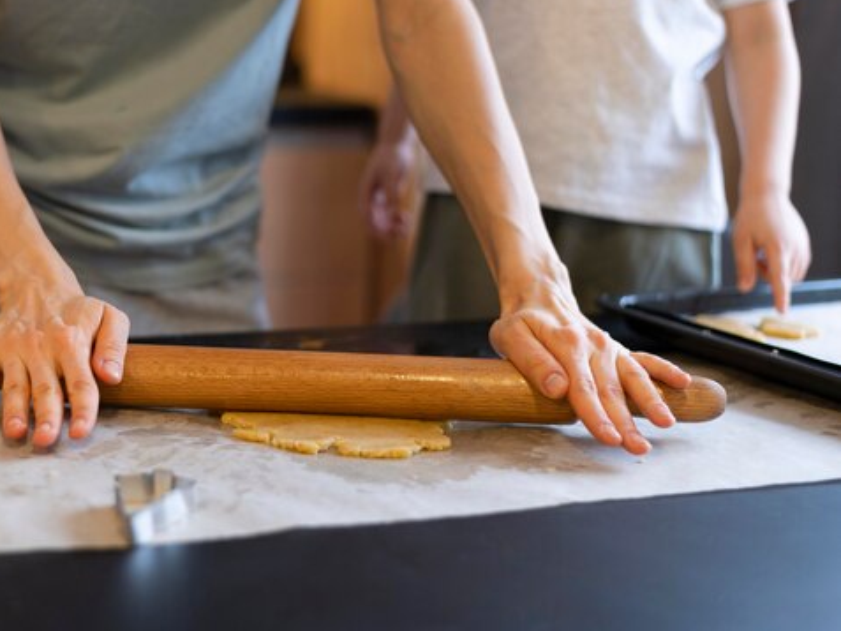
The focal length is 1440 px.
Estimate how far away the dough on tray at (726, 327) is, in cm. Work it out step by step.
Edges: (695, 316), (768, 339)
Physical size across the view ≈ 6.7 cm
Size in the image = √((768 − 695)² + (339 − 316)²) = 77 px
Depth = focal length × physical size / size in the image = 1440 × 6.7 / 77 = 125.3 cm
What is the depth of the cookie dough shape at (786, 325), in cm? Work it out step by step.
Edges: (757, 323), (818, 333)
Physical size across the view ≈ 5.4 cm
Size in the image = √((818 − 757)² + (333 − 323)²) = 62 px
Depth = focal length × physical size / size in the image = 1440 × 5.4 / 62 = 125.4 cm
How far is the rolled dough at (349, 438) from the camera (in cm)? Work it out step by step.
Edges: (224, 427), (450, 440)
Physical size across the view ≈ 15.3 cm
Size in the image = √((450 − 224)² + (440 − 427)²) = 226 px
Depth = focal length × physical size / size in the image = 1440 × 15.3 / 226 = 97.5 cm
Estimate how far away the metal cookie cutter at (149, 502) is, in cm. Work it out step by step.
Edges: (116, 506), (193, 506)
Physical size across the view ≈ 4.3 cm
Size in the image = 193 − 116 = 77 px
Depth = focal length × physical size / size in the image = 1440 × 4.3 / 77 = 80.4 cm
